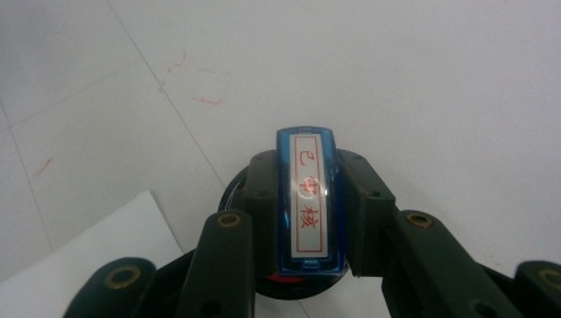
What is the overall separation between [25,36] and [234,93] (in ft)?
0.54

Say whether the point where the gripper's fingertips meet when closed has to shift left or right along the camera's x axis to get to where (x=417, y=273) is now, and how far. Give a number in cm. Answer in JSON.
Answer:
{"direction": "right", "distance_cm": 1.9}

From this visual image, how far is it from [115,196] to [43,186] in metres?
0.04

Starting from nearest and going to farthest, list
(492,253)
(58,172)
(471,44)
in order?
(492,253) → (58,172) → (471,44)

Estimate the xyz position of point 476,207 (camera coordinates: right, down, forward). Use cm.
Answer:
(10.1, 2.4, 14.6)

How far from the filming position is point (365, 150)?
16.1 cm

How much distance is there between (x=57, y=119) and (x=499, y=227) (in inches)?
10.14

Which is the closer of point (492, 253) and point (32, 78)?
point (492, 253)

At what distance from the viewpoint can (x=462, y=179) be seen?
0.15 meters

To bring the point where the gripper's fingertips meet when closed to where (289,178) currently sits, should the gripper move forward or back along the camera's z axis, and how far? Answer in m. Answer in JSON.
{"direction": "back", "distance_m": 0.021}

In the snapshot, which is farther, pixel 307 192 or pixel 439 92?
pixel 439 92

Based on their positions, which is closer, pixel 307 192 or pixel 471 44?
pixel 307 192

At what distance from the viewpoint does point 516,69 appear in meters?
0.18

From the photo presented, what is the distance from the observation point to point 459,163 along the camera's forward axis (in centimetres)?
15.5

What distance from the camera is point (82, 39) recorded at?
20.4 cm

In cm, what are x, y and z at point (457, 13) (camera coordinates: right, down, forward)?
(12.5, -10.2, 20.0)

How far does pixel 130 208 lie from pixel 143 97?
0.237 ft

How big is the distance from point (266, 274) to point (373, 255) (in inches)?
1.19

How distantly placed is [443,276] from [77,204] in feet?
0.57

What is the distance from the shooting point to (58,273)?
14.2 centimetres

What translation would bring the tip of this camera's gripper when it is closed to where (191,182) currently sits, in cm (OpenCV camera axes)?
(-5.8, 0.4, 4.6)

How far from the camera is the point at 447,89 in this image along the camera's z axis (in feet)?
0.57

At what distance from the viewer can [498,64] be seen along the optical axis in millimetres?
181

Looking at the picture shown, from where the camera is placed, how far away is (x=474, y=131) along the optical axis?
0.534 ft

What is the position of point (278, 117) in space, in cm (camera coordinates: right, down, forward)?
(0.0, -2.5, 17.2)

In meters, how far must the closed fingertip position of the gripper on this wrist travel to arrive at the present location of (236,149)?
0.06

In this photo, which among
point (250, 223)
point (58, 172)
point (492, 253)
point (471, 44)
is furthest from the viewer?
point (471, 44)
